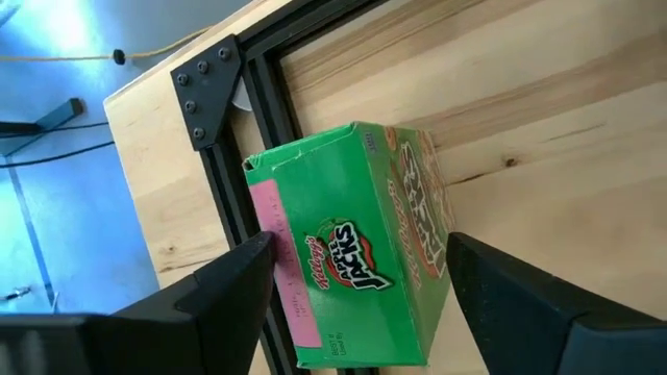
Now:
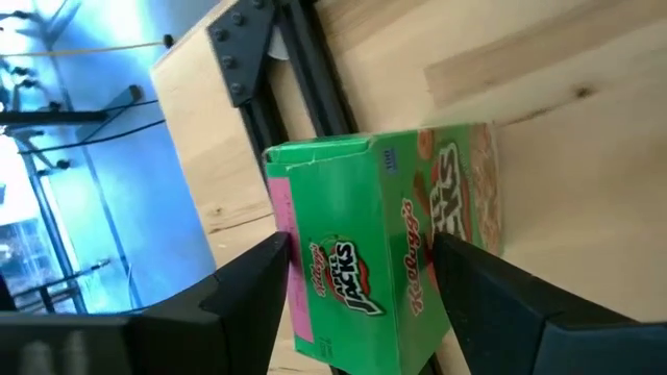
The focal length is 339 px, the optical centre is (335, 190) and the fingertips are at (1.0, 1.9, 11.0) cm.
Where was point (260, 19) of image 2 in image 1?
[225, 70]
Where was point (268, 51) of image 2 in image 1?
[232, 100]
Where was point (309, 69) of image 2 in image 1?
[271, 121]
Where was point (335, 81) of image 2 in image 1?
[295, 133]
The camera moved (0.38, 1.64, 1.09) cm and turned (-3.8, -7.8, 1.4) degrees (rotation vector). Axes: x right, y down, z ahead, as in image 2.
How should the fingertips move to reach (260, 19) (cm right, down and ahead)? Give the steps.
Same point in image 1: (225, 70)
Lens distortion: small
With the camera's turn undone = (225, 70) rotated by (3.8, 7.8, -1.4) degrees = (269, 51)
Parallax in y = 51 - 19 = 32 px
Pixels from centre = 51 - 190 = -139 px
Depth = (focal length * move down - pixels from centre * move ahead) / parallax = (339 * 1.64 - (-139) * 1.09) / 32 = (555.96 - (-151.51)) / 32 = 707.47 / 32 = 22.1 cm
Right of the camera: about -5.0 cm
Down from the camera: about -11.3 cm
Offset = (right, down, depth) - fingertips = (-5.0, -11.3, 22.1) - (1.0, 1.9, 11.0) = (-6.0, -13.2, 11.1) cm
Is that point where the fingertips would close? no
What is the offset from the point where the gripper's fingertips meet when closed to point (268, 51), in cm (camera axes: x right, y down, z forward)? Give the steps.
Same point in image 1: (232, 100)
Lens distortion: small
With the camera's turn undone = (232, 100) rotated by (3.8, 7.8, -1.4) degrees = (277, 81)
Parallax in y = 81 - 51 = 30 px
Pixels from centre = 81 - 190 = -109 px
Depth = (focal length * move down - pixels from centre * move ahead) / parallax = (339 * 1.64 - (-109) * 1.09) / 30 = (555.96 - (-118.81)) / 30 = 674.77 / 30 = 22.5 cm
Right of the camera = (x - centre x) * depth / focal length = (268 - 335) * 22.5 / 339 = -4.4 cm
Down from the camera = (y - centre y) * depth / focal length = (51 - 190) * 22.5 / 339 = -9.2 cm
Offset = (right, down, depth) - fingertips = (-4.4, -9.2, 22.5) - (1.0, 1.9, 11.0) = (-5.4, -11.1, 11.5) cm
Is that point where the fingertips would close? no
